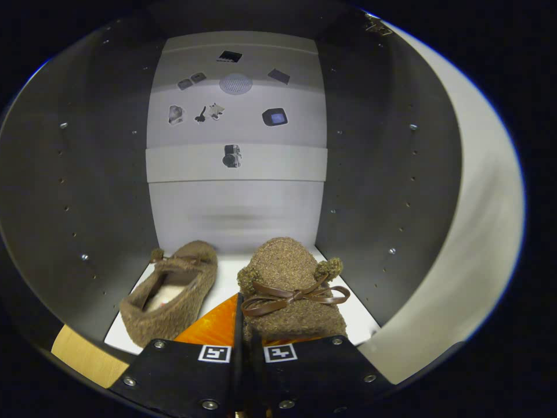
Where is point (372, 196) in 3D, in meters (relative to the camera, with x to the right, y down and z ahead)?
(0.121, -0.019, 0.224)

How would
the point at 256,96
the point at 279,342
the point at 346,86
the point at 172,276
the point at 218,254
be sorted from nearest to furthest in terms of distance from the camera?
the point at 279,342 < the point at 172,276 < the point at 346,86 < the point at 256,96 < the point at 218,254

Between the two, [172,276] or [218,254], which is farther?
[218,254]

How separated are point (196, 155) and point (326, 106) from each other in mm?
262

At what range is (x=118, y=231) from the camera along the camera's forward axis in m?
0.18

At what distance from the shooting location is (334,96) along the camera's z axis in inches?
10.71

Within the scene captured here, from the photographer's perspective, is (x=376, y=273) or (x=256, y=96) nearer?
(x=376, y=273)

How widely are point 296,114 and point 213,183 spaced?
0.685 feet

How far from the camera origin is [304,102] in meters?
0.30

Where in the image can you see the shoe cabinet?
(75, 191)

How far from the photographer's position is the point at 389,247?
0.19m

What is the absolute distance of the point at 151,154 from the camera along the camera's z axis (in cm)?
26.3

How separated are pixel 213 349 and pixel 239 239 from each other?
0.977 ft

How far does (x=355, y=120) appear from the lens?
0.23 metres

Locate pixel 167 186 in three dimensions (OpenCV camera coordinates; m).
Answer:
(-0.190, -0.048, 0.288)

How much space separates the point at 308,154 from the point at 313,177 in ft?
0.17

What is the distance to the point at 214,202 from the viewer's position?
1.039 feet

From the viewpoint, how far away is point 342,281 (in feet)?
0.91
